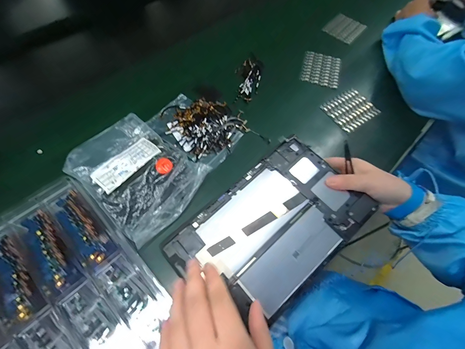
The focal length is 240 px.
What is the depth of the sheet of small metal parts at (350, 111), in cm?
47.5
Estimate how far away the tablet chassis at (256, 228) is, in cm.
30.7
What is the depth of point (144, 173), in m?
0.343
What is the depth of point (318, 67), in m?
0.519
